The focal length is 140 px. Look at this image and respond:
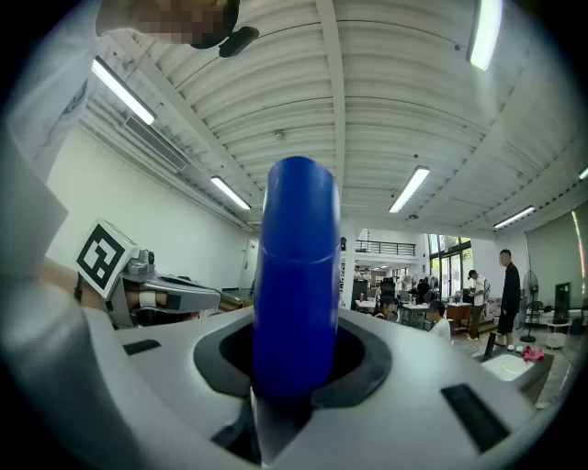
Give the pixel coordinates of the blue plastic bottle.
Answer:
(297,275)

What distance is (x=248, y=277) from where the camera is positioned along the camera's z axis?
5.318 m

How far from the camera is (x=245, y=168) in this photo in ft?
7.628

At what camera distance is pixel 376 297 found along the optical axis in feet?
9.803

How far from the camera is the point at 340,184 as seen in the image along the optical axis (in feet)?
7.146

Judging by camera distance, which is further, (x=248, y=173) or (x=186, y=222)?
(x=186, y=222)

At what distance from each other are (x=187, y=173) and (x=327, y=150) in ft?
9.755

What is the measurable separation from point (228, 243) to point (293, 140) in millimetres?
3879

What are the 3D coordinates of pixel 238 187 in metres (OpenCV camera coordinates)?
(-1.288, -1.100, 2.958)

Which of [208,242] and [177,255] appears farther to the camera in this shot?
[208,242]

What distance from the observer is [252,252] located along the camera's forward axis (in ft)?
17.641

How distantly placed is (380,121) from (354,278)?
3.361m

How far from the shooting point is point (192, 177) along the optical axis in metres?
2.688

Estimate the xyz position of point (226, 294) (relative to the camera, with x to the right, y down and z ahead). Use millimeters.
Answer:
(-2222, 1912, 4065)

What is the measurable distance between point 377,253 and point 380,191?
3827 millimetres

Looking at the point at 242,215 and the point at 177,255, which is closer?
the point at 177,255

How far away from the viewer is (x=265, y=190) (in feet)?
9.801

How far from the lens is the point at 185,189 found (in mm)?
2390
